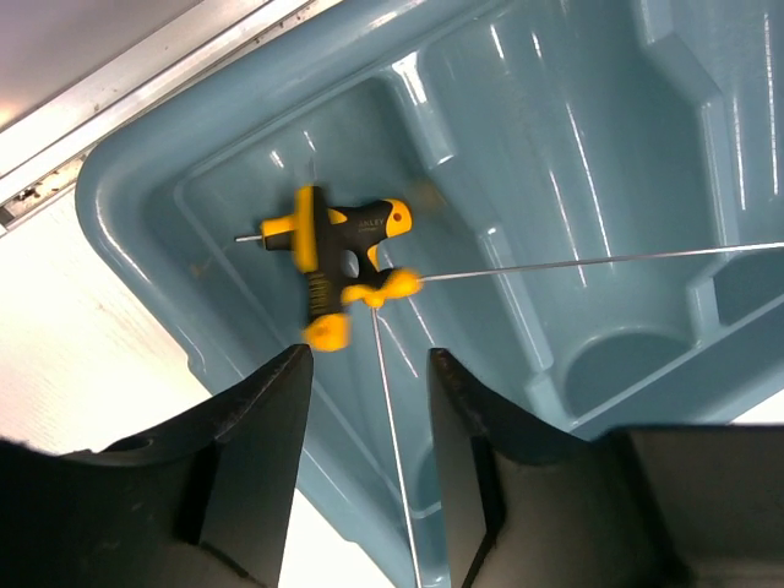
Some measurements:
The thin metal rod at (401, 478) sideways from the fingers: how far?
1.4 cm right
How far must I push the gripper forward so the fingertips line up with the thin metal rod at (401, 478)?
1.9 cm
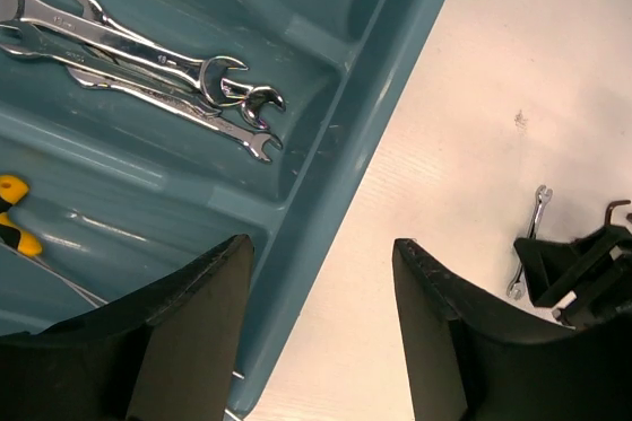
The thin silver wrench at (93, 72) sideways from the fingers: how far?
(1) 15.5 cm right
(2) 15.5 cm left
(2) 15.5 cm left
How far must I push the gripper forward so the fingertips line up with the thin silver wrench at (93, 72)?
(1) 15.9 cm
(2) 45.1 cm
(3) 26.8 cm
(1) 15.9 cm
